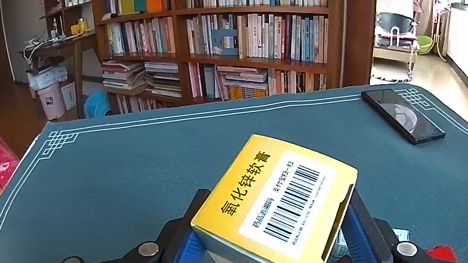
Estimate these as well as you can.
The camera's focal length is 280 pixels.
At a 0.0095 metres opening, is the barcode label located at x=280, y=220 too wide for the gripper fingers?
Yes
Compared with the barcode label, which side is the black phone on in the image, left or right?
right
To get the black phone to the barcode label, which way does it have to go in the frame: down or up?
down
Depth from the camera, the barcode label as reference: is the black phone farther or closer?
farther
